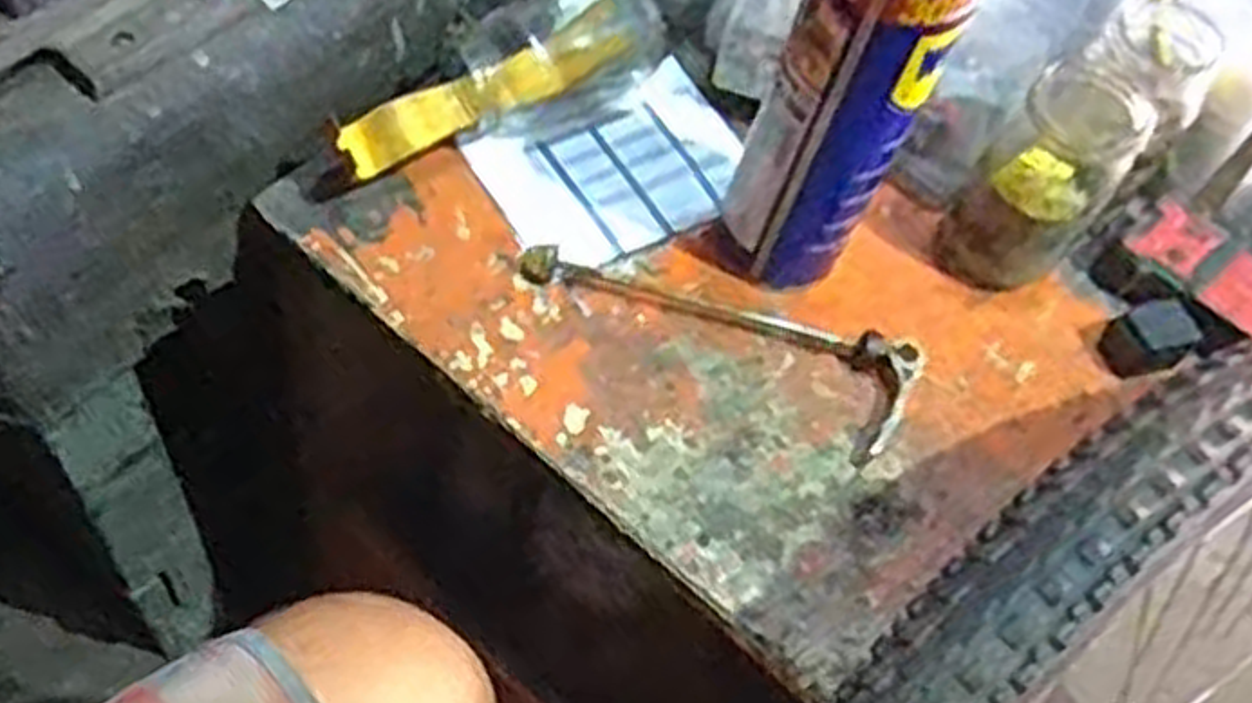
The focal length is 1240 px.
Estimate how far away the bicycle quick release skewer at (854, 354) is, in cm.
60.8
